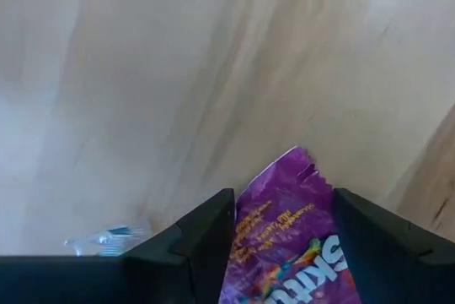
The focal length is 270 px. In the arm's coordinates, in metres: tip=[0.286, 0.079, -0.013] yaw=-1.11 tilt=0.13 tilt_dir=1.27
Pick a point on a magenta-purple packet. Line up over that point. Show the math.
Magenta-purple packet: at (281, 236)
Spot straight below the gripper: (288, 201)
Gap right in the image ≈ -0.003 m
Gap up in the image ≈ -0.012 m
Image right, in the arm's axes = (cos(yaw), sin(yaw)) = (cos(-1.11), sin(-1.11)) = (0.445, -0.896)
Image up, in the arm's axes = (-sin(yaw), cos(yaw)) = (0.896, 0.445)
Move = gap right * image right + gap up * image up = -0.003 * (0.445, -0.896) + (-0.012) * (0.896, 0.445) = (-0.012, -0.003) m
New position = tip + move = (0.286, 0.079) + (-0.012, -0.003) = (0.274, 0.076) m
Distance to move = sqrt((-0.012)^2 + (-0.003)^2) = 0.012 m
Lined up before moving (within 0.02 m)? 0.012 < 0.02, so yes
